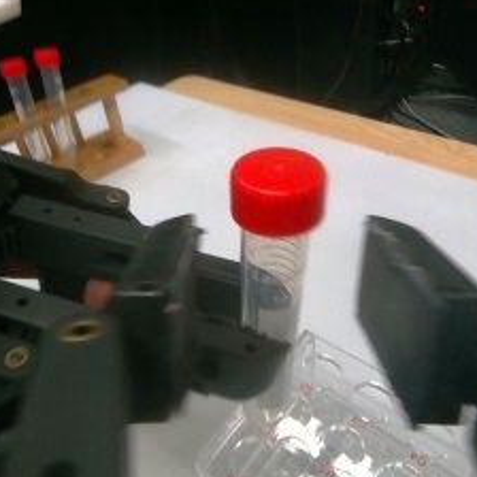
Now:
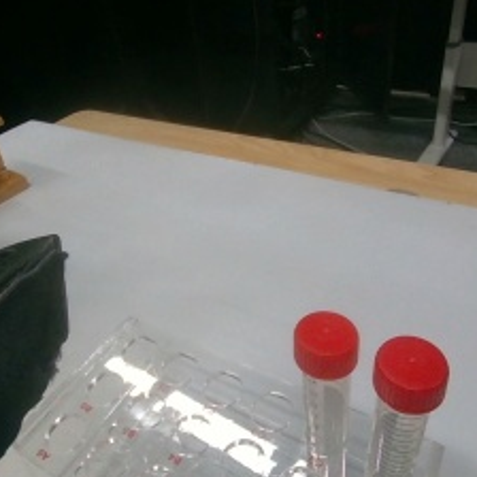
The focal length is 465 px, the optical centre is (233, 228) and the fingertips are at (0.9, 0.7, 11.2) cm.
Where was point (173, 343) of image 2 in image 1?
[357, 369]
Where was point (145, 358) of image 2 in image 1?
[327, 380]
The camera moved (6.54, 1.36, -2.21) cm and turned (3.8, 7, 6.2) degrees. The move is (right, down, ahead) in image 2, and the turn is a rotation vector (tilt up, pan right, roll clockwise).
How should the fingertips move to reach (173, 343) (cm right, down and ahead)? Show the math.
Match in image 1: (357, 369)
Lens distortion: small
Corrected for the turn = (357, 369) rotated by (-3.8, -7, -6.2) degrees = (316, 388)
Parallax in x = 316 − 173 = 143 px
Pixels from centre = 316 − 233 = 83 px
Depth = (focal length × move right − pixels from centre × move ahead) ÷ parallax = (465 × 6.54 − 83 × (-2.21)) ÷ 143 = (3041.1 − (-183.43)) ÷ 143 = 3224.53 ÷ 143 = 22.5 cm
Right of the camera = (x − centre x) × depth ÷ focal length = (173 − 233) × 22.5 ÷ 465 = -2.9 cm
Down from the camera = (y − centre y) × depth ÷ focal length = (343 − 228) × 22.5 ÷ 465 = 5.6 cm
From the fingertips = (right, down, depth) − fingertips = (-2.9, 5.6, 22.5) − (0.9, 0.7, 11.2) = (-3.8, 4.9, 11.3) cm
If I closed now, would that point be between the fingertips? no
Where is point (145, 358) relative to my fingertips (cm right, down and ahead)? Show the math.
Match in image 1: (327, 380)
Lens distortion: small
Corrected for the turn = (327, 380) rotated by (-3.8, -7, -6.2) degrees = (288, 403)
Parallax in x = 288 − 145 = 143 px
Pixels from centre = 288 − 233 = 55 px
Depth = (focal length × move right − pixels from centre × move ahead) ÷ parallax = (465 × 6.54 − 55 × (-2.21)) ÷ 143 = (3041.1 − (-121.55)) ÷ 143 = 3162.65 ÷ 143 = 22.1 cm
Right of the camera = (x − centre x) × depth ÷ focal length = (145 − 233) × 22.1 ÷ 465 = -4.2 cm
Down from the camera = (y − centre y) × depth ÷ focal length = (358 − 228) × 22.1 ÷ 465 = 6.2 cm
From the fingertips = (right, down, depth) − fingertips = (-4.2, 6.2, 22.1) − (0.9, 0.7, 11.2) = (-5.1, 5.5, 10.9) cm
If I closed now, would that point be between the fingertips? no
